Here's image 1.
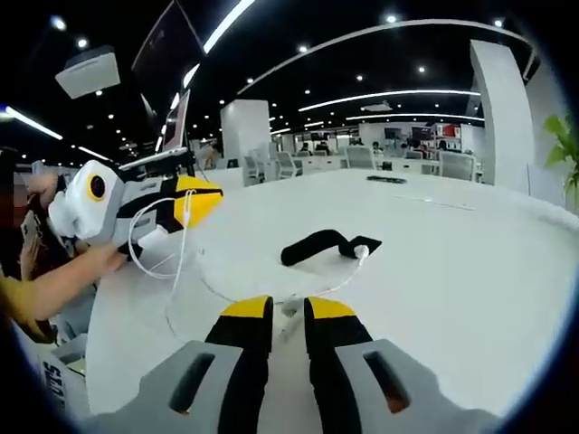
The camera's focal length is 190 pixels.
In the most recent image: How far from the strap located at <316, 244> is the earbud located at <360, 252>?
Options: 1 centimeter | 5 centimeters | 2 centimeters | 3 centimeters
5 centimeters
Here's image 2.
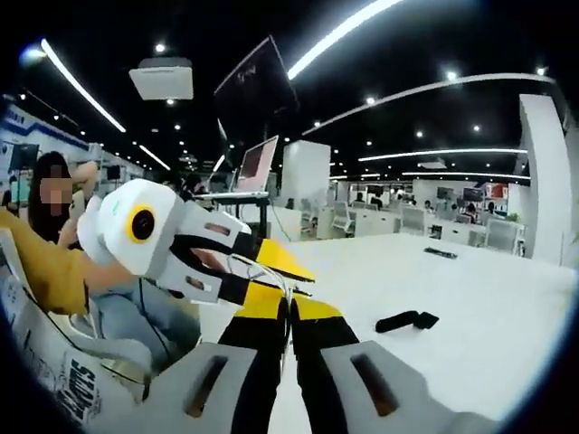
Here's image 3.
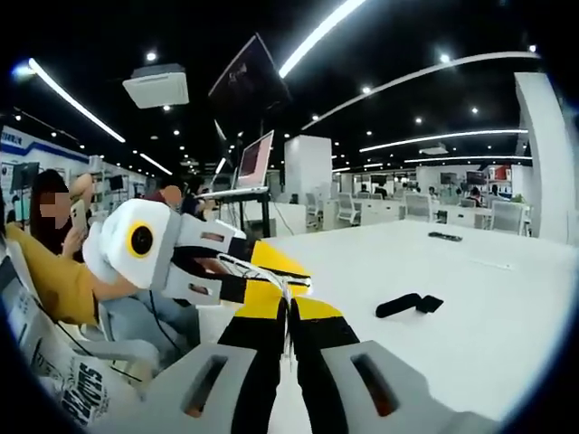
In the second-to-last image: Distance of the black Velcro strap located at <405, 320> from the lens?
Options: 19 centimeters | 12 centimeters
19 centimeters
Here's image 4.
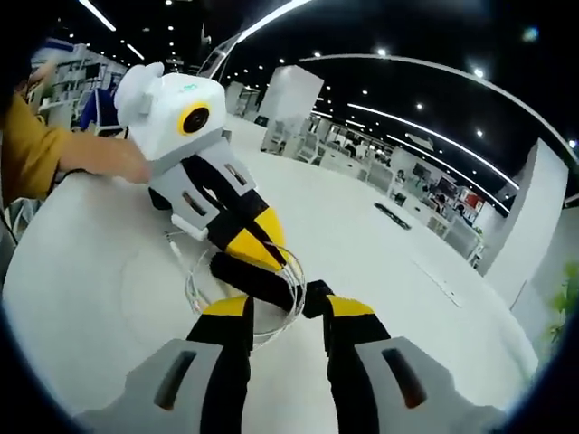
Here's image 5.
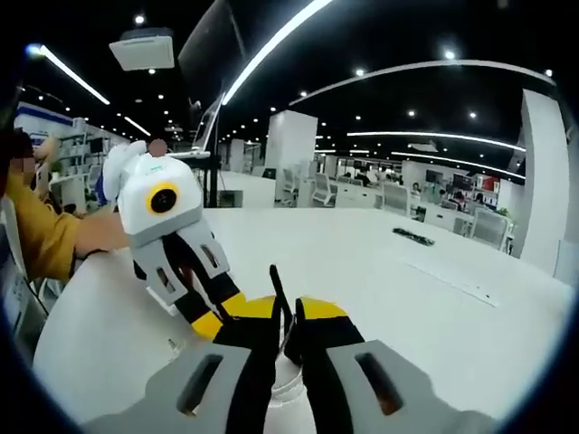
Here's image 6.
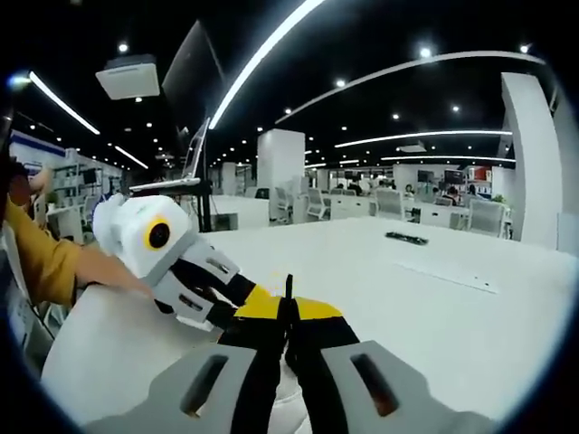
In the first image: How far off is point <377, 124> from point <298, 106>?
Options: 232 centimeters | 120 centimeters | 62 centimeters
232 centimeters
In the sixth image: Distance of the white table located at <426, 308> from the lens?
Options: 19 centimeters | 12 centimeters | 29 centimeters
19 centimeters
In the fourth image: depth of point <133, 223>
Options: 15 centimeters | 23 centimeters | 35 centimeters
15 centimeters
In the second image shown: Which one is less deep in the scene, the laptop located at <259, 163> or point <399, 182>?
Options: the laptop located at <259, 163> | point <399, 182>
the laptop located at <259, 163>
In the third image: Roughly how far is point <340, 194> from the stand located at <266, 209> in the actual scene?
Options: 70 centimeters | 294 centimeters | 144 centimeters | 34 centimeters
294 centimeters
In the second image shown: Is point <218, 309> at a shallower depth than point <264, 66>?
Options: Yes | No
Yes
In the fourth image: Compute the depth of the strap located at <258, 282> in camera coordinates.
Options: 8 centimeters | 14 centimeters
14 centimeters
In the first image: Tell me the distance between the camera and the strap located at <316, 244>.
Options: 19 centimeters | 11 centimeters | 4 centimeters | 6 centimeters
19 centimeters
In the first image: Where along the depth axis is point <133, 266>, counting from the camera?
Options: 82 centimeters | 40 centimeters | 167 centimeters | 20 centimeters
20 centimeters
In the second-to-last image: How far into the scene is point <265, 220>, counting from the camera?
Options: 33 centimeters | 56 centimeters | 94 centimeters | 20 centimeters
56 centimeters
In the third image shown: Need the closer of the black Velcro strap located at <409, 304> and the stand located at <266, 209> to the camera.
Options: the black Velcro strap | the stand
the black Velcro strap
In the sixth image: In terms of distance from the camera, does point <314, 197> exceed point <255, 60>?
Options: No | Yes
Yes
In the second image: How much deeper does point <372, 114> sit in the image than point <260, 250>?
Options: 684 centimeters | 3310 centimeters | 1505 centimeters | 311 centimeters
311 centimeters
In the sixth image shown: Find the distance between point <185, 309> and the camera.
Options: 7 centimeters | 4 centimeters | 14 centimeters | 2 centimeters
14 centimeters
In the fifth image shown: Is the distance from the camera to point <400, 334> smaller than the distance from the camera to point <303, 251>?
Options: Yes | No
Yes
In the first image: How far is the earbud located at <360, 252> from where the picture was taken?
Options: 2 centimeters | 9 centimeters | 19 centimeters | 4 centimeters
19 centimeters
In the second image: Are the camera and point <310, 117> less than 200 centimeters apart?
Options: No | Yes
No
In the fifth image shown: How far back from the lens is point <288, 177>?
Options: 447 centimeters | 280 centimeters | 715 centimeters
447 centimeters
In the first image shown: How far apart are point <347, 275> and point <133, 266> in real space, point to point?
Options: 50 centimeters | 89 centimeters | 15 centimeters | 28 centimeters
28 centimeters
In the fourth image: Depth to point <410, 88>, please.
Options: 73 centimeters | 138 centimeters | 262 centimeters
262 centimeters
